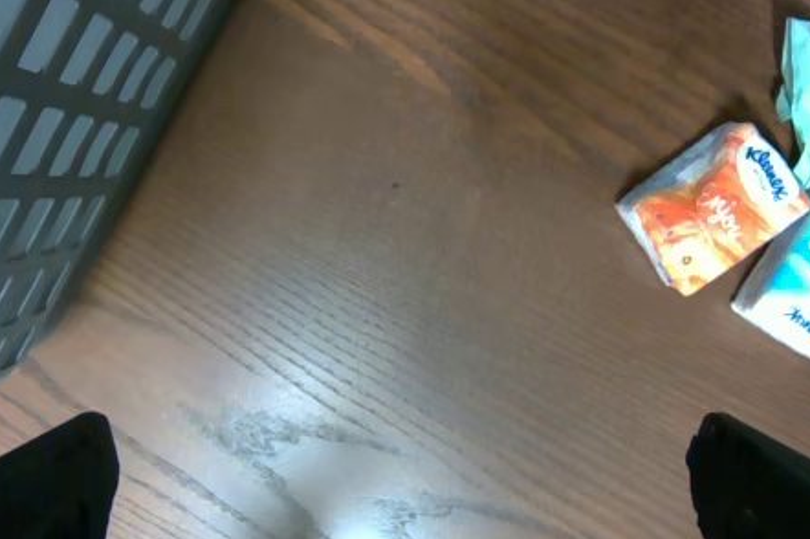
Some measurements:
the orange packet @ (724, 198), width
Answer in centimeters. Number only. 7.5
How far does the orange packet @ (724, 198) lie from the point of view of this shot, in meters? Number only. 0.271
